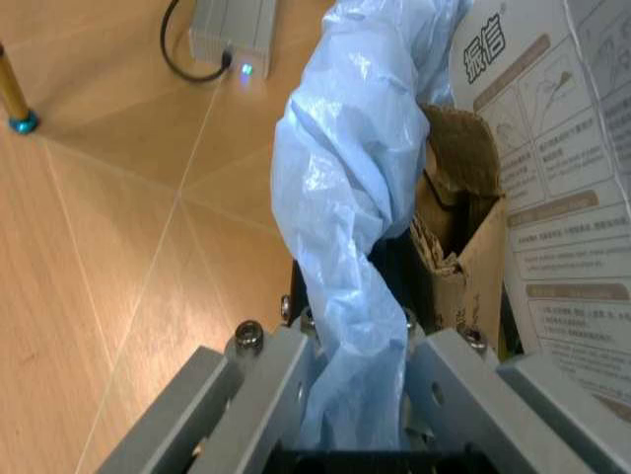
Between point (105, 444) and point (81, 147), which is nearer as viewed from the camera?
point (105, 444)

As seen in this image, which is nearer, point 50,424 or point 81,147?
point 50,424

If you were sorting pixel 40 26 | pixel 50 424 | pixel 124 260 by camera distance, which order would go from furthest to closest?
pixel 40 26, pixel 124 260, pixel 50 424

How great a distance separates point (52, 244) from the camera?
0.418 meters

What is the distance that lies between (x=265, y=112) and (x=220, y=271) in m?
0.224

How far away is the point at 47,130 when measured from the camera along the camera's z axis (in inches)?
18.17

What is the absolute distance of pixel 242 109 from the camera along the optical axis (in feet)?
1.772

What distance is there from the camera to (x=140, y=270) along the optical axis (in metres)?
0.432

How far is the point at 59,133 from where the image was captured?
18.25 inches

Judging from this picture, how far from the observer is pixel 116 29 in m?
0.537

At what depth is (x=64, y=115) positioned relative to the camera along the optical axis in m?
0.474

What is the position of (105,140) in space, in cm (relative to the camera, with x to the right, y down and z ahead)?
(-31.3, -10.9, 47.5)

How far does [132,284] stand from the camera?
0.425 m

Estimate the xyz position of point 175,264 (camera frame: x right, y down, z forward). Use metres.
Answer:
(-0.192, 0.028, 0.445)

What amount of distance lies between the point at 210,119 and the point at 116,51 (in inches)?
7.03

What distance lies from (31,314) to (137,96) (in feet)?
0.904

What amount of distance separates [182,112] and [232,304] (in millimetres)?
253
